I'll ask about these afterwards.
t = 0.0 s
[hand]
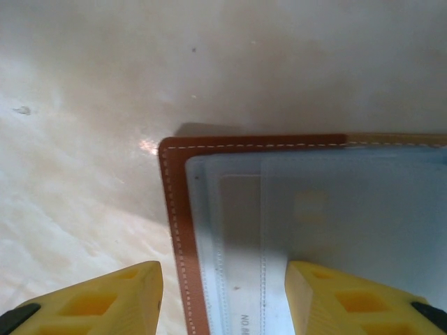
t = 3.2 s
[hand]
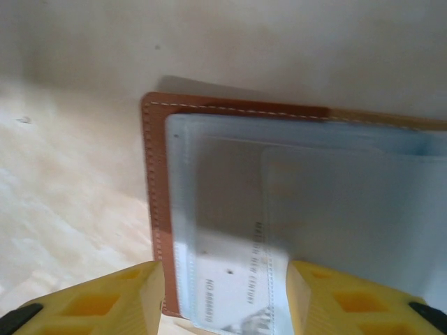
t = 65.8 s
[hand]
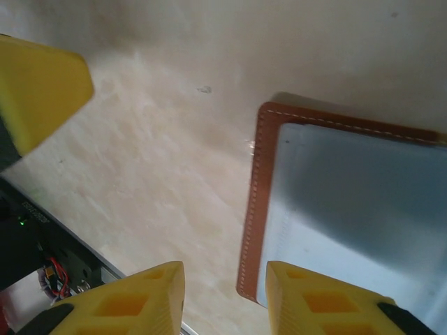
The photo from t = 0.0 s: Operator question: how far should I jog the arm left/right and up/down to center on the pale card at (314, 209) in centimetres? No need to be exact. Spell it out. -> Right by three centimetres / up by three centimetres
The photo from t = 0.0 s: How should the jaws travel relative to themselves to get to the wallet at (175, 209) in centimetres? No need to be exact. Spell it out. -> Left by two centimetres / up by two centimetres / forward by one centimetre
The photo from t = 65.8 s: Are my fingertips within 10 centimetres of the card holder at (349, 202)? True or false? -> True
